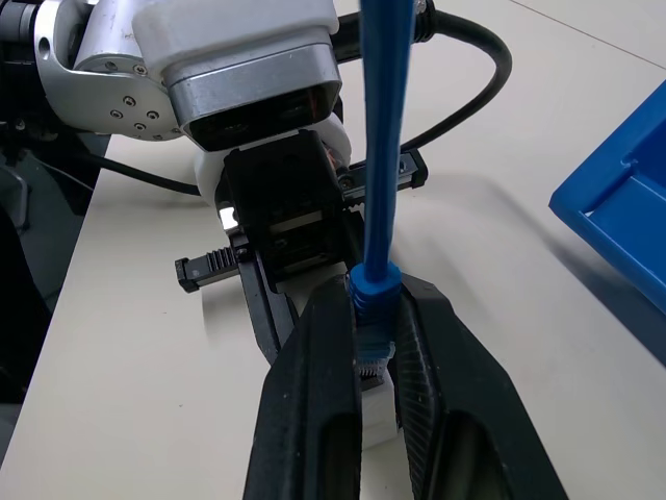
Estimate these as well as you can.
Between the point at column 280, row 359 and the point at column 486, row 309, which is further from where the shot was taken? Use a full sentence.
Ranking the point at column 486, row 309 and the point at column 280, row 359 by depth, the farther comes out as the point at column 486, row 309.

Could you estimate how far the point at column 106, row 214 is from the camera in cm? Use a full sentence.
From where the picture was taken, the point at column 106, row 214 is about 23.8 centimetres away.

Depth estimate for the point at column 612, row 256, please. (in cm) Use a full sentence.
The point at column 612, row 256 sits 13.6 centimetres from the camera.

How far back is the point at column 47, row 27 relative to the point at column 321, row 68, as seen by the camera in cm? Use a full sentence.
The distance from the camera to the point at column 47, row 27 exceeds that to the point at column 321, row 68 by 8.1 centimetres.

From this vantage point, how far off is the point at column 76, row 20 in cm? Use a full sentence.
The image puts the point at column 76, row 20 at a depth of 18.9 centimetres.

Between the point at column 612, row 256 and the point at column 486, row 309, how far is it in cm? Use a full sentence.
The direct distance between the point at column 486, row 309 and the point at column 612, row 256 works out to 5.1 centimetres.

